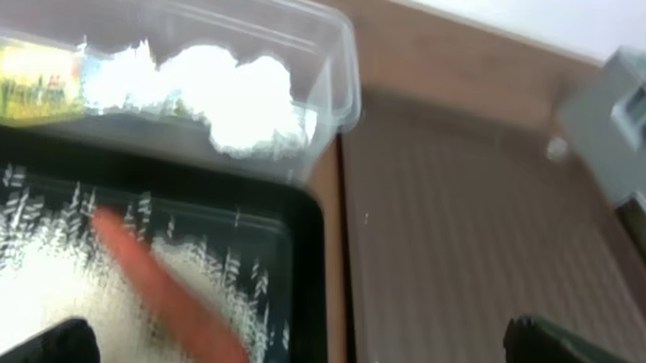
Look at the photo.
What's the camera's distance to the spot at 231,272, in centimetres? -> 28.4 cm
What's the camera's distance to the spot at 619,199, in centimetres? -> 47.9 cm
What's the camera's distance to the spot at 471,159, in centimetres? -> 45.5 cm
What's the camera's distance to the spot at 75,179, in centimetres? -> 28.2 cm
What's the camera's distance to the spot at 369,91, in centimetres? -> 45.4 cm
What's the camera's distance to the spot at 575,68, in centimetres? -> 69.8 cm
